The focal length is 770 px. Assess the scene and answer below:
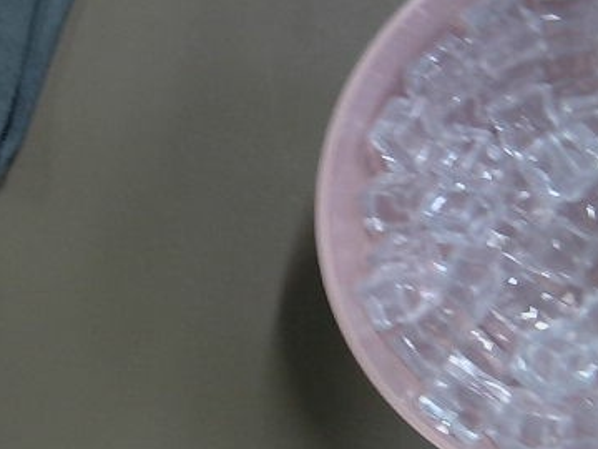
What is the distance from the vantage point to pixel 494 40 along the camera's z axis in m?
0.315

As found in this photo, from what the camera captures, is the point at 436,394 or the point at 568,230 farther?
the point at 568,230

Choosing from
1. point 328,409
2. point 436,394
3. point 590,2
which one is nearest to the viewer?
point 436,394

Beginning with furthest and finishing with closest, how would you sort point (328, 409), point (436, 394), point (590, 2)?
point (328, 409) → point (590, 2) → point (436, 394)

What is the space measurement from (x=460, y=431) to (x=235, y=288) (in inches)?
5.25

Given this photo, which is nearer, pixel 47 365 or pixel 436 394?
pixel 436 394

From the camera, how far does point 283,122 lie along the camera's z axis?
374 millimetres

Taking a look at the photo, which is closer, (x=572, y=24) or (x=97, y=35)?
(x=572, y=24)

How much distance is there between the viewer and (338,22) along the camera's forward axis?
14.83 inches

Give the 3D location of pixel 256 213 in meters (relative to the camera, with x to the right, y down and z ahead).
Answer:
(-0.021, -0.005, 0.371)

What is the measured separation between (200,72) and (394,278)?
148 millimetres

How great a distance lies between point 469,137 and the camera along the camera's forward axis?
0.317 m

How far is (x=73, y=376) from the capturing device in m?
0.370

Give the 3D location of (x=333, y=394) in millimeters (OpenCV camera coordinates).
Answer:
(16, 81, 362)

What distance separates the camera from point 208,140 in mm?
375

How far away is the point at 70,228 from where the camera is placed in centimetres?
37.6

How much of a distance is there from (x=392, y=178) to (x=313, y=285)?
0.078 metres

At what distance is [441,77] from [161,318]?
170 mm

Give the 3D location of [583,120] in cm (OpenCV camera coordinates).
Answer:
(11.2, -4.1, 31.7)

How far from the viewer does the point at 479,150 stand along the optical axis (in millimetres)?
318

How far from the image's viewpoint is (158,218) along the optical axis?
374 mm

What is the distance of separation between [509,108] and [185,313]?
0.173 meters
